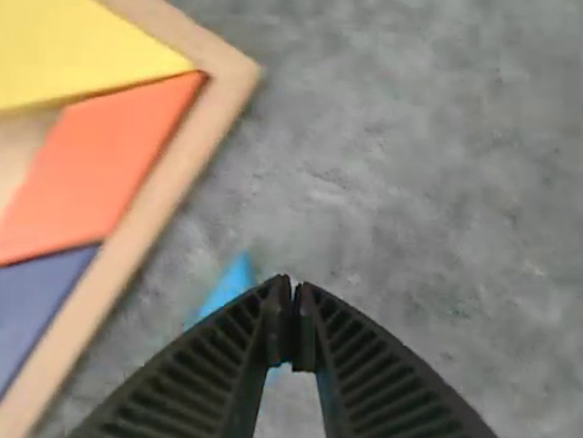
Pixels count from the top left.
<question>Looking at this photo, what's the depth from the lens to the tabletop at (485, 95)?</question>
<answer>About 16.9 cm.</answer>
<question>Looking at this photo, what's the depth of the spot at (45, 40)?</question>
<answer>About 14.8 cm.</answer>
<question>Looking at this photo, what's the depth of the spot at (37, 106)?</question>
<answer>About 15.1 cm.</answer>
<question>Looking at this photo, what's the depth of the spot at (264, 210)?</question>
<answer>About 16.6 cm.</answer>
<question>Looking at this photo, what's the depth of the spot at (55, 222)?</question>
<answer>About 15.3 cm.</answer>
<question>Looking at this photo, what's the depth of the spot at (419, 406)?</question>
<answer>About 9.1 cm.</answer>
